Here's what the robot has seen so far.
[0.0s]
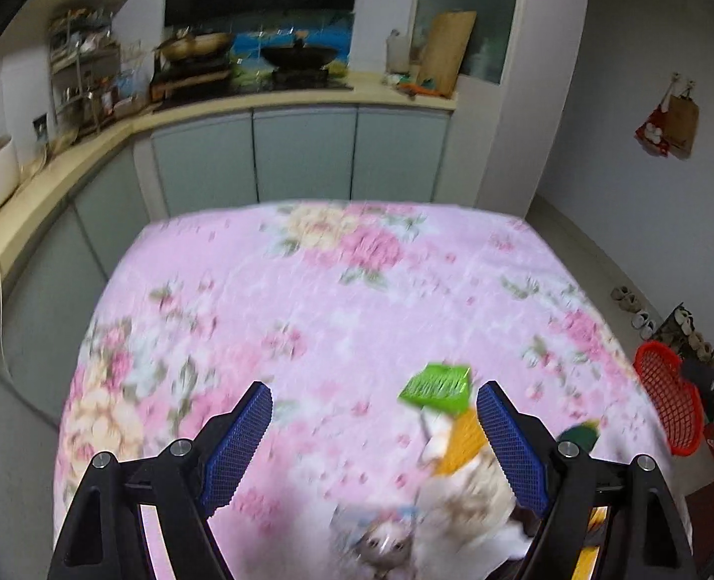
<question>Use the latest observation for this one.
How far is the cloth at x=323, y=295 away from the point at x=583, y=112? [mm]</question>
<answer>2449</answer>
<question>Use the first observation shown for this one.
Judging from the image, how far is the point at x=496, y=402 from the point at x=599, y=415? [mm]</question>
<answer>263</answer>
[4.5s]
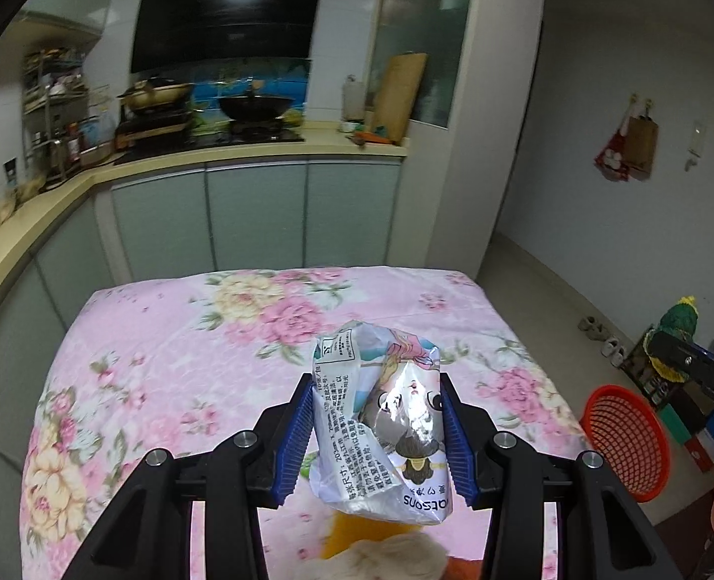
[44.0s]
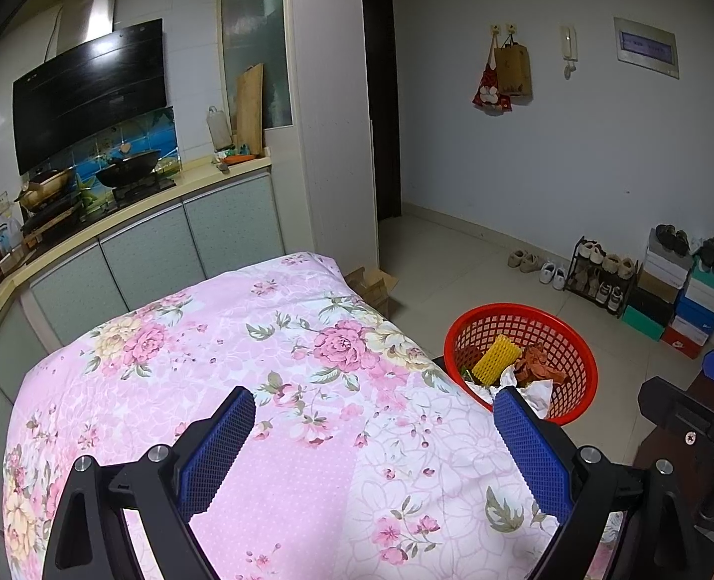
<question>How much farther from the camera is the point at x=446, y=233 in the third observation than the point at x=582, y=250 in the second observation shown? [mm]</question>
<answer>511</answer>
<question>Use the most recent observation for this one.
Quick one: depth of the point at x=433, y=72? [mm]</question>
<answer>1765</answer>
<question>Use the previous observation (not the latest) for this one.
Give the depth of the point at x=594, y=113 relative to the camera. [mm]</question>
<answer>1320</answer>
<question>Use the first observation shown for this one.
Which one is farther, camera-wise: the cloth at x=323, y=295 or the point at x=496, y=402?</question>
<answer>cloth at x=323, y=295</answer>
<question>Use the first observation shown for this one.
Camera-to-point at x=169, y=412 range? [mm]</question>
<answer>212</answer>
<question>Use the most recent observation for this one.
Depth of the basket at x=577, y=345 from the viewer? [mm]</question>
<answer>333</answer>
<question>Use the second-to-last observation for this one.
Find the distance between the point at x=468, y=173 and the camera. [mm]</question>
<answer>969</answer>
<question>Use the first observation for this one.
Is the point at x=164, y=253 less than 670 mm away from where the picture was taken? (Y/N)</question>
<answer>Y</answer>
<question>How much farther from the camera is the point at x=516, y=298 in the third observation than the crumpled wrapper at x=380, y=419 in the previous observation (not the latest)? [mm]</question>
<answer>1408</answer>
